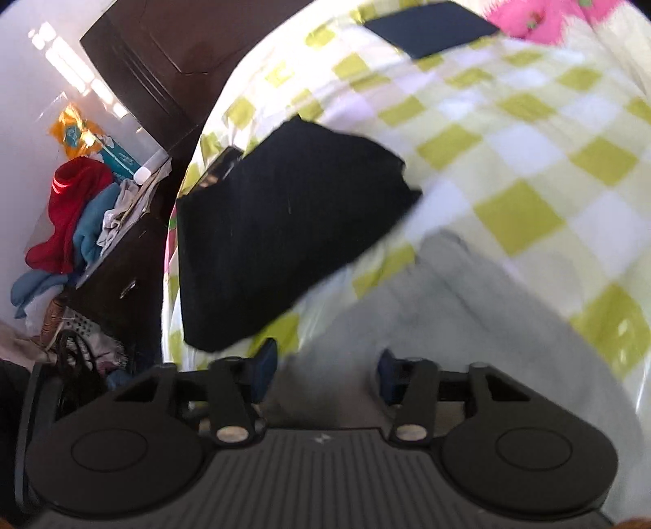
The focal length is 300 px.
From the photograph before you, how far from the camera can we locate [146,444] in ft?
0.15

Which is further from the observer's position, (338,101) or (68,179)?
(68,179)

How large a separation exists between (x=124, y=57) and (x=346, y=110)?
0.64 metres

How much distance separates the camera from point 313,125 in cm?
29.9

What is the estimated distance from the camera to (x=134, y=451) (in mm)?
43

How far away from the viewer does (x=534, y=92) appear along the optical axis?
0.750 feet

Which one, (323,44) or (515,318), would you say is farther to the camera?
(323,44)

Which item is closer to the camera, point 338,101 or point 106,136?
point 338,101

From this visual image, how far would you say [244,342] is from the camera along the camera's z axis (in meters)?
0.24

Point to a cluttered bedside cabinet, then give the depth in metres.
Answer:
[129,271], 0.679 metres

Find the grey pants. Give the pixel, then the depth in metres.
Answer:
(468,309), 0.148 metres

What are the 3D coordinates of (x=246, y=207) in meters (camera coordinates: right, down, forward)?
(-0.071, -0.063, 0.286)

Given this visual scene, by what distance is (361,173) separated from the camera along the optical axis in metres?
0.24

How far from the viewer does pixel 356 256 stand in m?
0.23

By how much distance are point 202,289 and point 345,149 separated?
177 millimetres

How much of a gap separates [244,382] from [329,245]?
0.499 ft

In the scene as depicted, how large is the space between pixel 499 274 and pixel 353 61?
0.45 m

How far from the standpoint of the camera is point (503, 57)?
0.29 m

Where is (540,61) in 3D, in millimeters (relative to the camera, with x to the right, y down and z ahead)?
(297, -285, 252)
